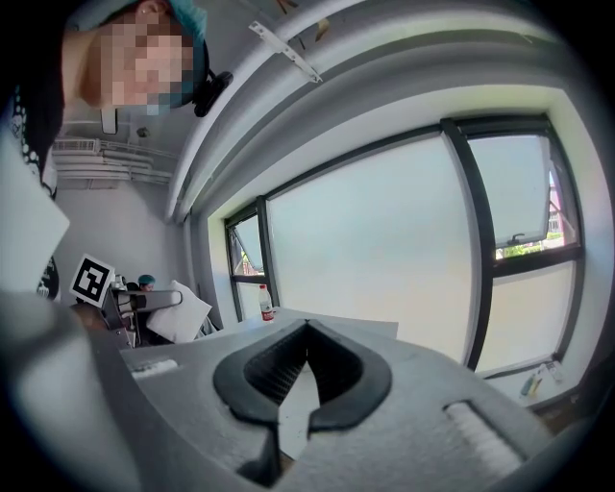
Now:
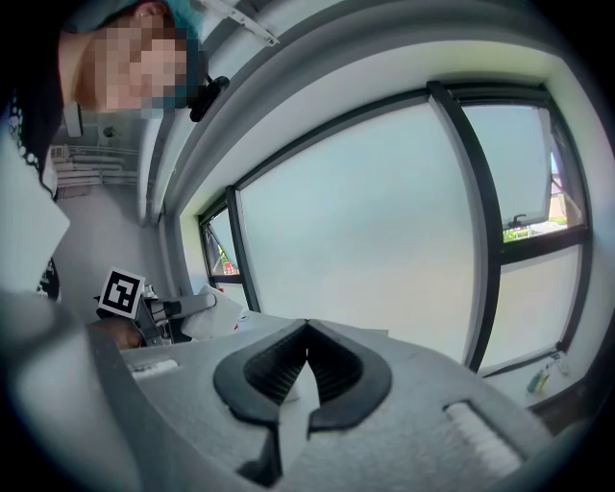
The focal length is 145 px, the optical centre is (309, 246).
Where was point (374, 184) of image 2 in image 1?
[390, 206]
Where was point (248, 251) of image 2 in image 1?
[273, 255]
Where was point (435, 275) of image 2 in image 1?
[437, 283]
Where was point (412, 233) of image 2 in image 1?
[419, 247]
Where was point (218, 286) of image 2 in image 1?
[238, 285]
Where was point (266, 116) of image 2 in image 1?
[305, 144]
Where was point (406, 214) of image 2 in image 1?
[415, 232]
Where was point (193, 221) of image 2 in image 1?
[220, 223]
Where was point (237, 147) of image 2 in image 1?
[276, 165]
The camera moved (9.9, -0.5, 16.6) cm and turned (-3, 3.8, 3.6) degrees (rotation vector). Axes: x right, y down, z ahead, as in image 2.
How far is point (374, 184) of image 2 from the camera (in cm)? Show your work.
Same point in image 1: (390, 206)
Lens distortion: too large to triangulate
Depth by eye: about 69.9 cm
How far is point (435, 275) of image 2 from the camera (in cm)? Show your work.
Same point in image 1: (437, 283)
Lens distortion: too large to triangulate
Depth by eye: about 58.9 cm
